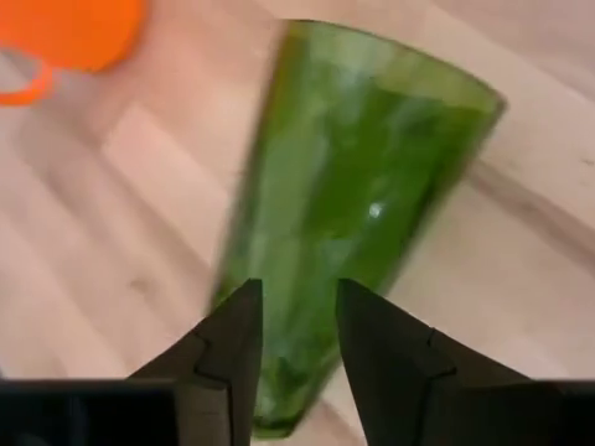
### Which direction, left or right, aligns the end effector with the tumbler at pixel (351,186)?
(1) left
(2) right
2

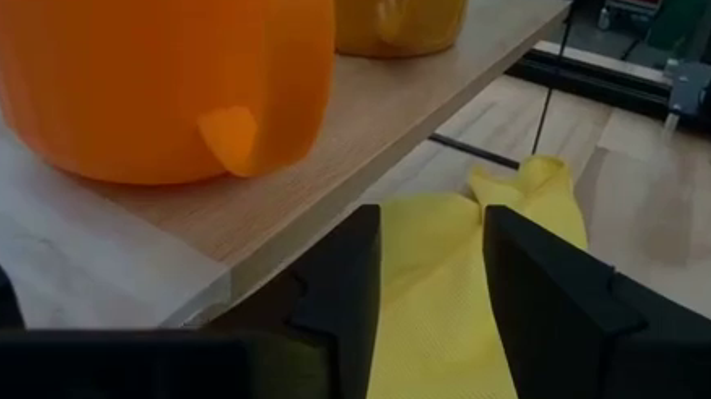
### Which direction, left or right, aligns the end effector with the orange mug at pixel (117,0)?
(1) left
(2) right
1

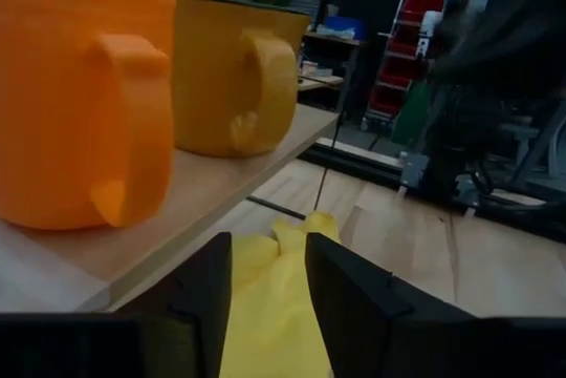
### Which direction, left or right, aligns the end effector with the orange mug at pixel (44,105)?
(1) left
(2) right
1

